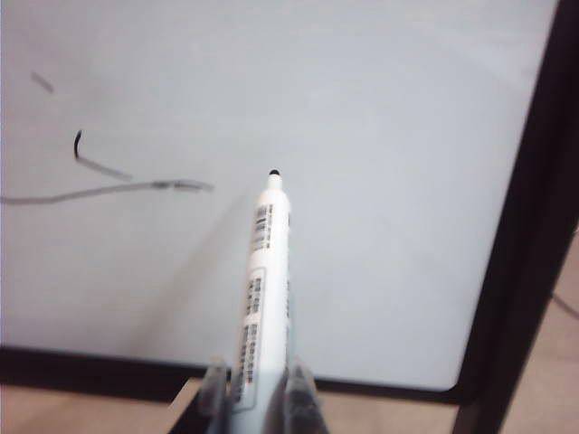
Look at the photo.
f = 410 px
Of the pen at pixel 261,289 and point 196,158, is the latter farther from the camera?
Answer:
Yes
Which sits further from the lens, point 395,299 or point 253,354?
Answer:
Point 395,299
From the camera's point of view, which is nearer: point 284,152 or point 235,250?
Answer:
Point 284,152
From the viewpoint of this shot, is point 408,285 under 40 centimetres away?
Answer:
Yes
